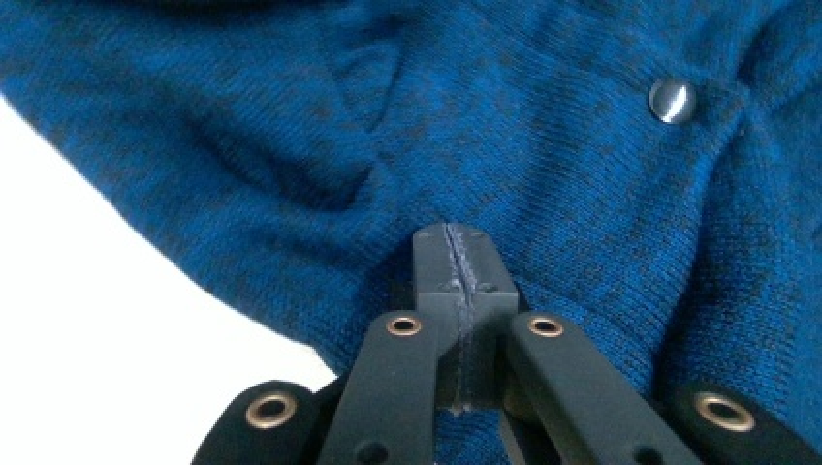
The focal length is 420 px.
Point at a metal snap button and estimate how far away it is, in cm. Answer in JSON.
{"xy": [671, 97], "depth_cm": 13.6}
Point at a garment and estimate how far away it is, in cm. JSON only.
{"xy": [541, 146], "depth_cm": 13.2}
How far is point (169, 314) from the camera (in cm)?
12.0
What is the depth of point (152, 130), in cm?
10.7
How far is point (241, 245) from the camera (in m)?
0.098
